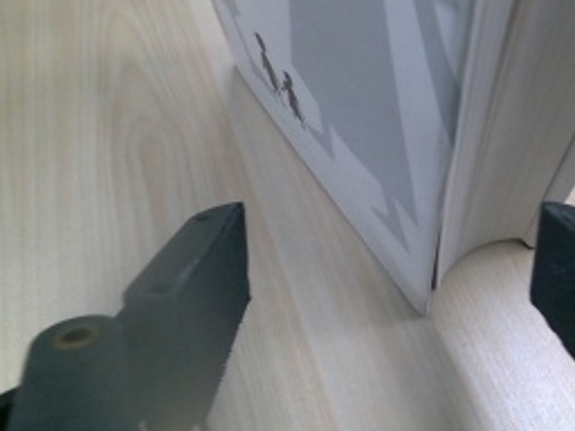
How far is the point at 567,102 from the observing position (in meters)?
0.10

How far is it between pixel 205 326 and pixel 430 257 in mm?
70

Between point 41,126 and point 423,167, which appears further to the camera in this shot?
point 41,126

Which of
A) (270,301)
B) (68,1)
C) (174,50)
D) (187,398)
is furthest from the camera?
(68,1)

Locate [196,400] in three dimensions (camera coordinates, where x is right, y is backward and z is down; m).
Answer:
(-0.014, -0.080, 0.029)

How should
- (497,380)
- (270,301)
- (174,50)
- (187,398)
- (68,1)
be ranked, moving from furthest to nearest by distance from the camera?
(68,1) > (174,50) > (270,301) > (497,380) > (187,398)

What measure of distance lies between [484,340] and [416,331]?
21 mm

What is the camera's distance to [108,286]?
0.601 feet

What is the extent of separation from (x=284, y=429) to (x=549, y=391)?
80 mm

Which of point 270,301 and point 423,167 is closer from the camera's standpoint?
point 423,167

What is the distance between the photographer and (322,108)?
0.15 metres

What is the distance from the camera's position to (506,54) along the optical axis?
0.09 m

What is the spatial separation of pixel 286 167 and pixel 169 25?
112 millimetres

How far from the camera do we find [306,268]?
17.2 centimetres

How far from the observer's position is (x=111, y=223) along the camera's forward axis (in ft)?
0.65

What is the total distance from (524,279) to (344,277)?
6.0cm

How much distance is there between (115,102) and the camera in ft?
0.76

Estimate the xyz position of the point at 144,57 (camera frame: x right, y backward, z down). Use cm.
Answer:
(-6.7, -24.3, -7.6)

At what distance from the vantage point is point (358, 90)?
4.67 inches

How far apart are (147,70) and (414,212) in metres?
0.16

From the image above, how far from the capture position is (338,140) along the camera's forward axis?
14.8 centimetres

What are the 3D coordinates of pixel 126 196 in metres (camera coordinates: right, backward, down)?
(-0.062, -0.202, -0.008)

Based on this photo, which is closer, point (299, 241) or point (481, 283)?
point (481, 283)
